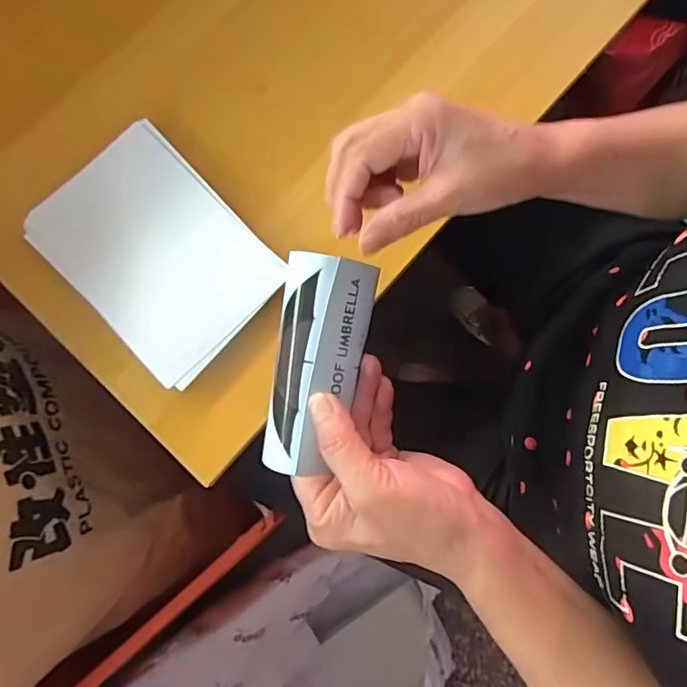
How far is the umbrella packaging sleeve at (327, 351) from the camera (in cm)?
28.4
